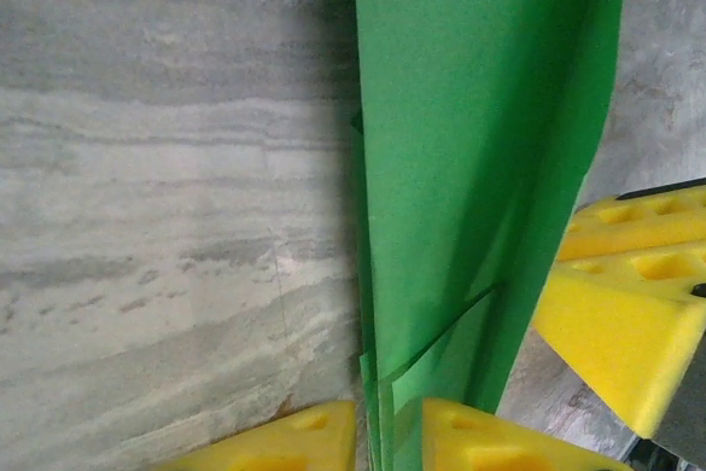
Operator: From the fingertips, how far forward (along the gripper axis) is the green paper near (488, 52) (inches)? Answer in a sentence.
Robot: The gripper's remaining advance to be level with the green paper near (488, 52) is 1.1 in.
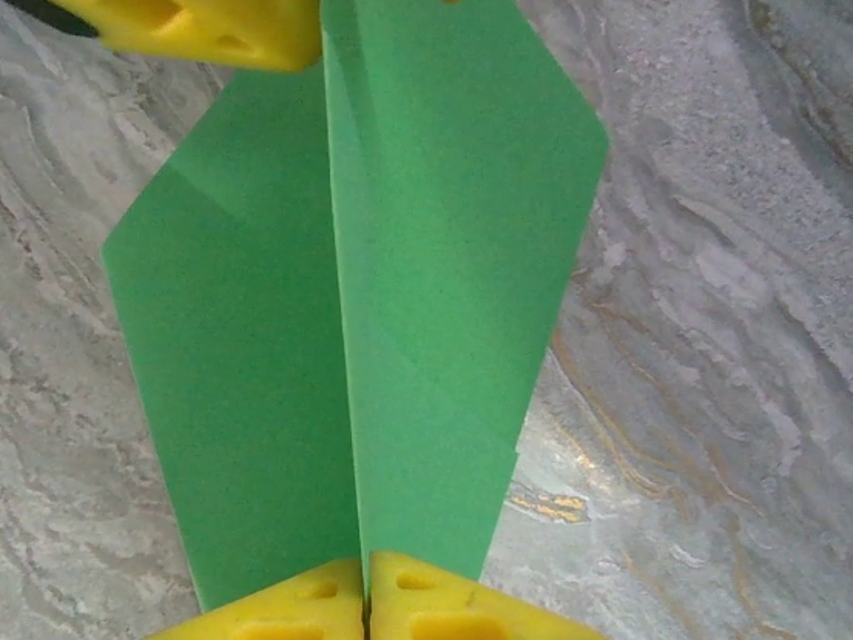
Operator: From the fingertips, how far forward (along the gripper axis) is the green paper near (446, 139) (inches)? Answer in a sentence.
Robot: The gripper's remaining advance to be level with the green paper near (446, 139) is 3.7 in.
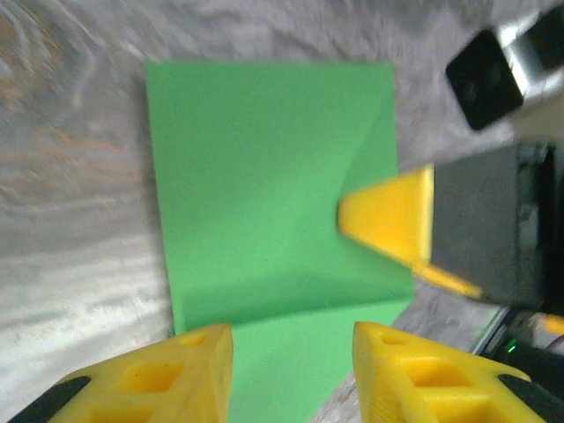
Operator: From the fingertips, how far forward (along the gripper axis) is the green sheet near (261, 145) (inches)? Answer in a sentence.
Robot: The gripper's remaining advance to be level with the green sheet near (261, 145) is 2.7 in.
